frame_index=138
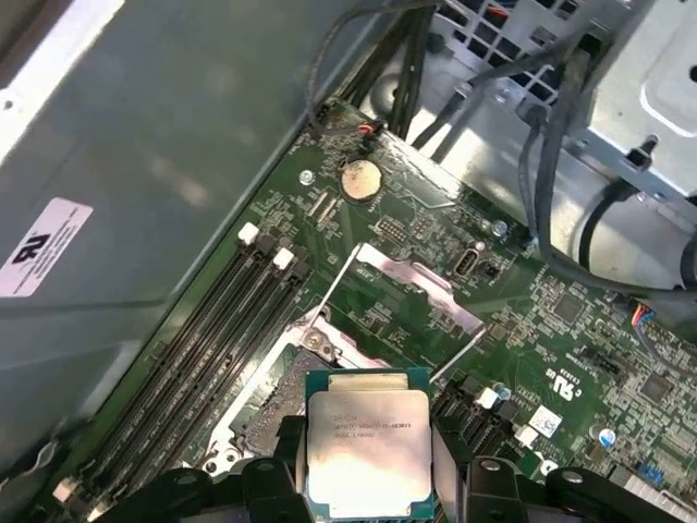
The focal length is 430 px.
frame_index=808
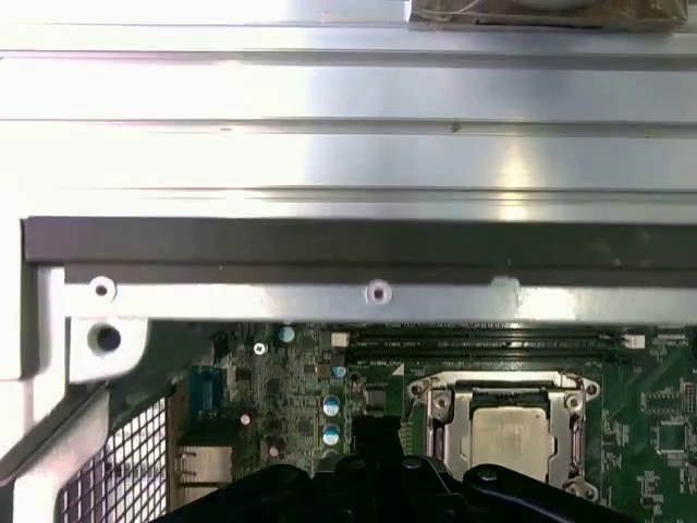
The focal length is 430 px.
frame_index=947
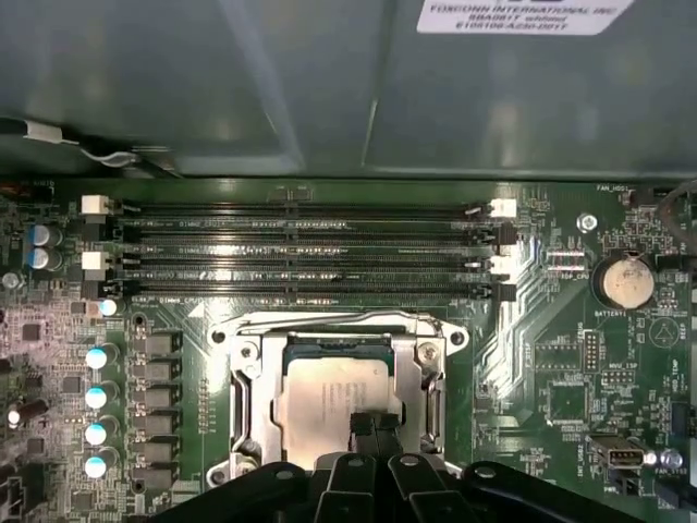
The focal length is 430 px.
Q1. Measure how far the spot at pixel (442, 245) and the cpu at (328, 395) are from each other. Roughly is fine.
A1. Estimated: 7 centimeters.

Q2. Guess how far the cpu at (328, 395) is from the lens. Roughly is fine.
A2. 16 centimeters, roughly.

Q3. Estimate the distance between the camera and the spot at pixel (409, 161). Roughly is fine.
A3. It's about 15 centimeters away.

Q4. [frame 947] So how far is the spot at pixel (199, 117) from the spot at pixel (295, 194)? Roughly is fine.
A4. Straight line: 6 centimeters.

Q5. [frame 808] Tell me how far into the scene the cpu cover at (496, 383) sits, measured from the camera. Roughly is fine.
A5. Depth: 23 centimeters.

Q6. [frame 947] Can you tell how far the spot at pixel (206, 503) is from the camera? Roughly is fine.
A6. Estimated at 9 centimeters.

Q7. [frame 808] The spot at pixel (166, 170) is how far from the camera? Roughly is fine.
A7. Approximately 25 centimeters.

